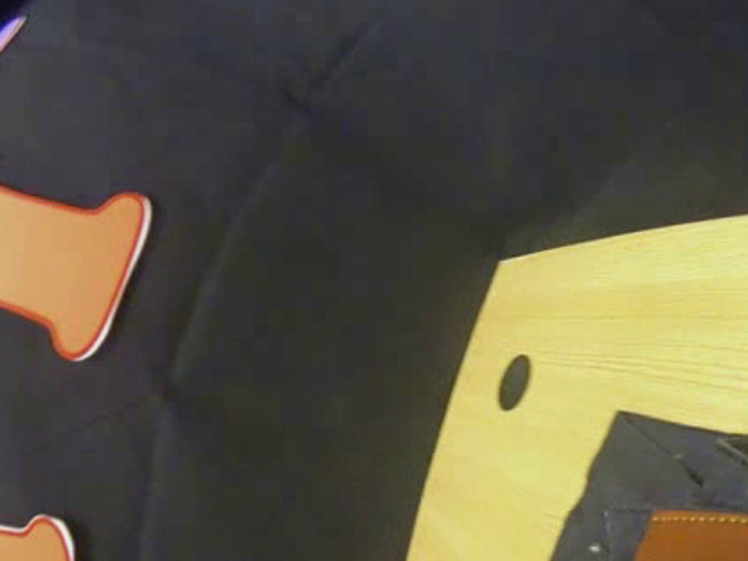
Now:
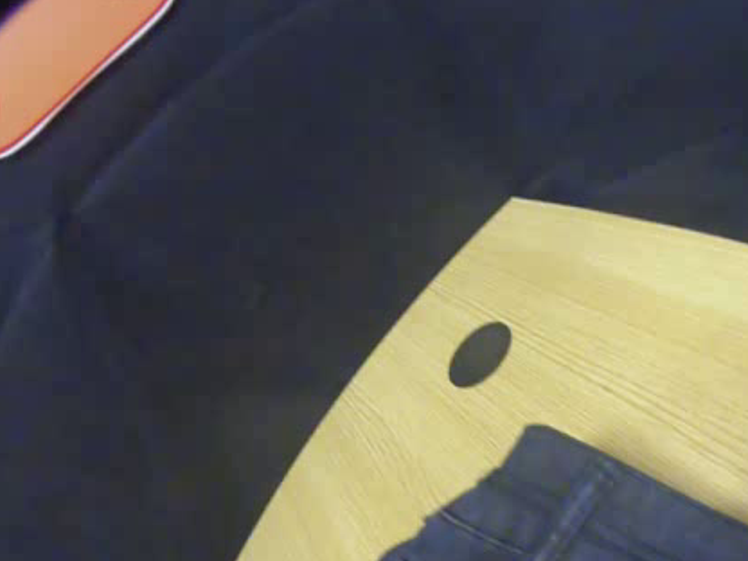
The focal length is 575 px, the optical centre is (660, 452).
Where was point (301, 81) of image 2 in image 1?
[295, 238]
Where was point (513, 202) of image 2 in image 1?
[502, 264]
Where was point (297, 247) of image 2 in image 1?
[355, 353]
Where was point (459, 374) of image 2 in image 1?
[506, 403]
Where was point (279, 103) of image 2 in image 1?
[288, 258]
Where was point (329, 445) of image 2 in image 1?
[442, 490]
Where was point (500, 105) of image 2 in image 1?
[452, 198]
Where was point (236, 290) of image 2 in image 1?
[323, 398]
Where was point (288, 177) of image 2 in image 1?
[323, 306]
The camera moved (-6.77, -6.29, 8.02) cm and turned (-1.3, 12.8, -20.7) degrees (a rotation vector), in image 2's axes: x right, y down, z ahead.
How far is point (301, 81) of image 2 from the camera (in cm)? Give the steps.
Same point in image 1: (295, 238)
Lens distortion: too large to triangulate
Depth ~ 24.7 cm
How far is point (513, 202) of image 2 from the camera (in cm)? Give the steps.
Same point in image 1: (502, 264)
Lens distortion: too large to triangulate
Depth ~ 45.9 cm
